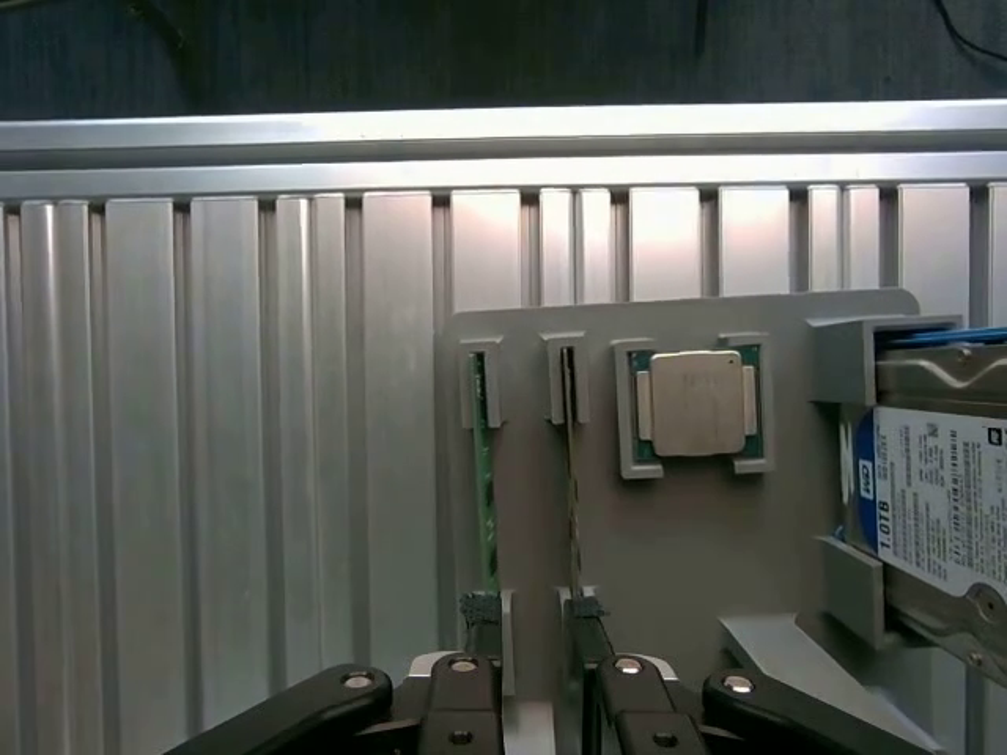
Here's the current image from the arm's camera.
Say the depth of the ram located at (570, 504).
267 millimeters
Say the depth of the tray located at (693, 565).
272 millimeters
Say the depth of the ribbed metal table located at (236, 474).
283 millimeters
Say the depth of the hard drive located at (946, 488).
198 millimeters
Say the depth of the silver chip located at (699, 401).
256 millimeters
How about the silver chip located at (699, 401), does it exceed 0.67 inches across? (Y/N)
Y
